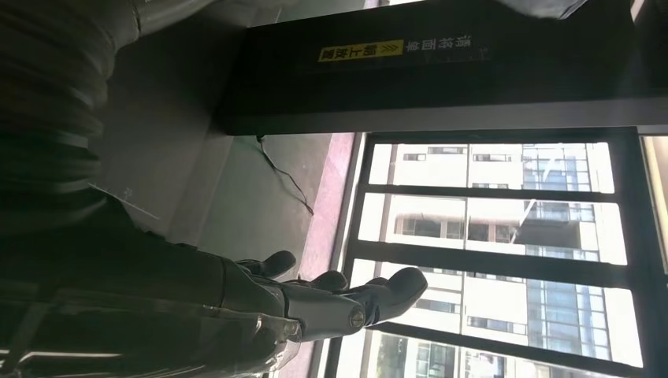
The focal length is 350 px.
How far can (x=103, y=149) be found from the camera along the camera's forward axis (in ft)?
0.91

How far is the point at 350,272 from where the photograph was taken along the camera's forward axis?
1.97 m
